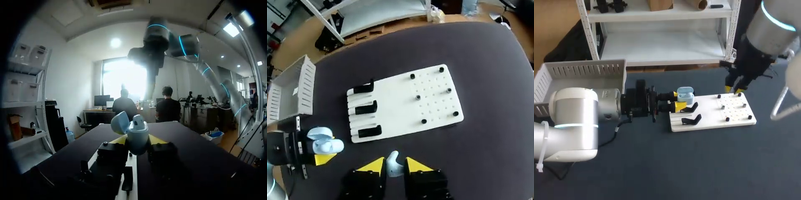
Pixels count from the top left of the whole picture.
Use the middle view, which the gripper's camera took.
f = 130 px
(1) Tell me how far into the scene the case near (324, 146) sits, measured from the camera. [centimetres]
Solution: 15.9 centimeters
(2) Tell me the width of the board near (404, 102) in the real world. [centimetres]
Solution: 16.0 centimeters
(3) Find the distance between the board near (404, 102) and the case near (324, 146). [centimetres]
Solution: 21.6 centimeters
